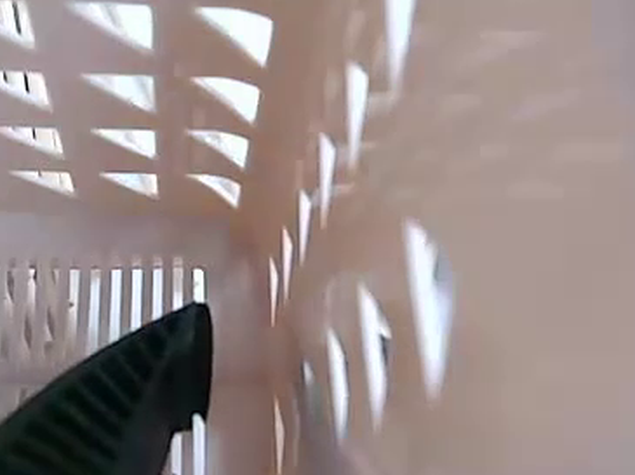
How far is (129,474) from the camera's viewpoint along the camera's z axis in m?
0.097

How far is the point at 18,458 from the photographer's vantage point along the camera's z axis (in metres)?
0.093

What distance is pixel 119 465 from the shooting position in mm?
96

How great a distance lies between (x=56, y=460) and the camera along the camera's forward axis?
94 millimetres

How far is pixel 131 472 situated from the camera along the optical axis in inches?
3.84
